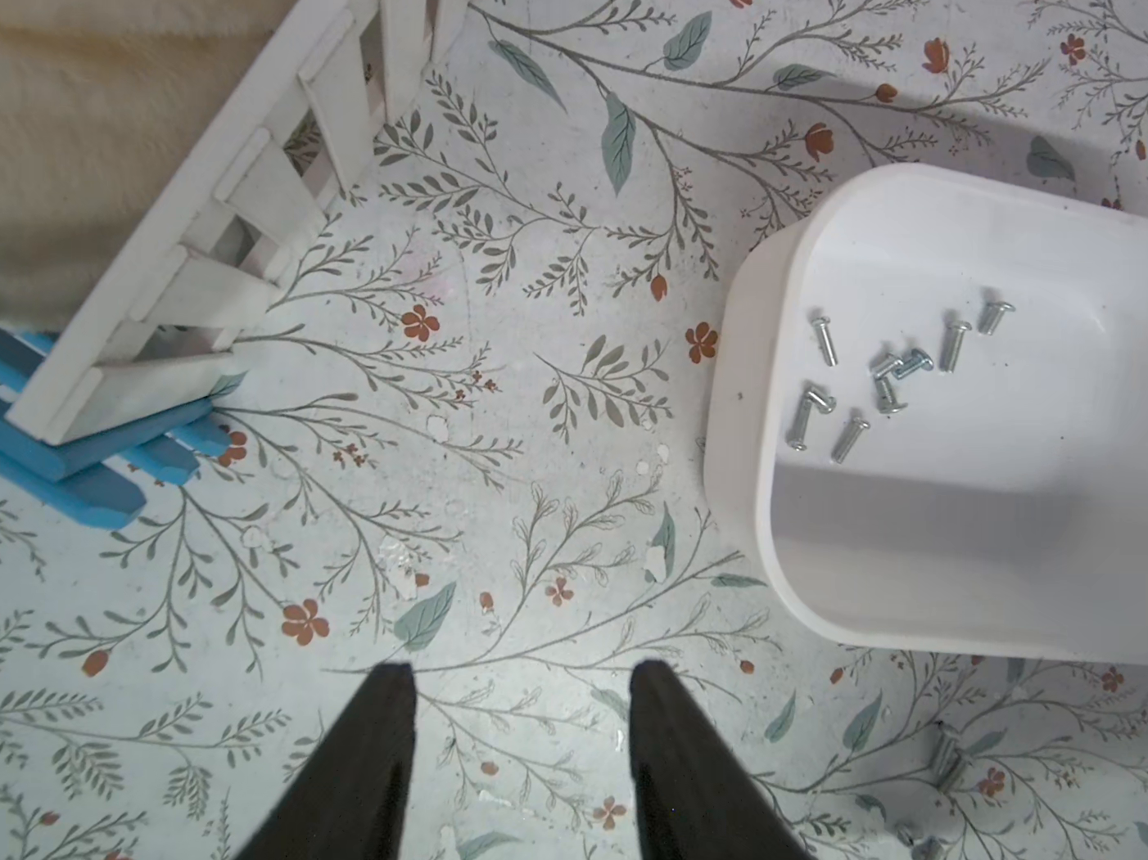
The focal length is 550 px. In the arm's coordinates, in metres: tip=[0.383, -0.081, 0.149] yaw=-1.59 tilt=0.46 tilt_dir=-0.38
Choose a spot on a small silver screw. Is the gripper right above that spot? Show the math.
Small silver screw: pixel (959, 330)
Going straight down, the gripper lands at: (477, 492)
Offset right in the image: about 0.231 m
Offset up in the image: about 0.064 m
Image right, in the arm's axes = (cos(yaw), sin(yaw)) = (cos(-1.59), sin(-1.59)) = (-0.019, -1.000)
Image up, in the arm's axes = (-sin(yaw), cos(yaw)) = (1.000, -0.019)
Move = offset right * image right + offset up * image up = 0.231 * (-0.019, -1.000) + 0.064 * (1.000, -0.019) = (0.060, -0.232) m
Goal = tip + move = (0.383, -0.081) + (0.060, -0.232) = (0.443, -0.313) m
Distance to move = sqrt(0.060^2 + (-0.232)^2) = 0.240 m
Lined up (within 0.02 m)? 0.240 >= 0.02, so no
